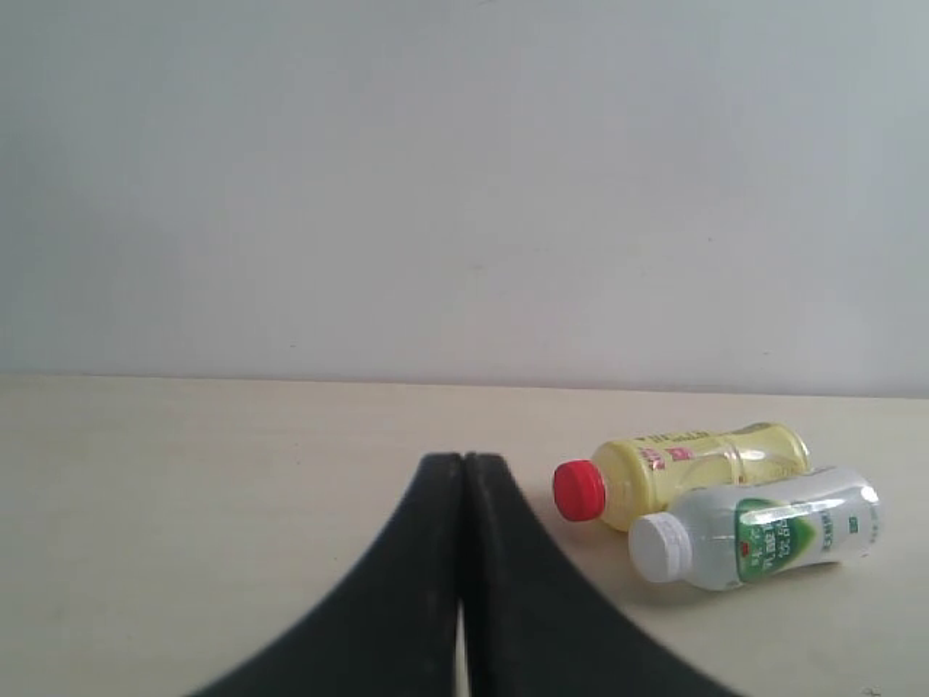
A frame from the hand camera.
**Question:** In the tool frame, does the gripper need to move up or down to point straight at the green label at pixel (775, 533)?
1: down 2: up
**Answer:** 1

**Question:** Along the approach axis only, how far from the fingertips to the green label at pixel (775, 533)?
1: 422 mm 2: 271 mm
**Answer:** 2

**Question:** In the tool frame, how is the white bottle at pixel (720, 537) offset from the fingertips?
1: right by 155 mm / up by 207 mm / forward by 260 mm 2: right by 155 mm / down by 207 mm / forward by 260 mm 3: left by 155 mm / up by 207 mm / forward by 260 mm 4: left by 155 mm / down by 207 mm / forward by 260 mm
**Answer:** 2

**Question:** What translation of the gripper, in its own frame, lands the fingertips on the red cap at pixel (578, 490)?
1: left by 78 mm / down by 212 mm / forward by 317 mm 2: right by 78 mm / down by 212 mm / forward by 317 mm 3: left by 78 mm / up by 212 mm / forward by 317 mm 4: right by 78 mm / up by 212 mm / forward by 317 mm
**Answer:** 2

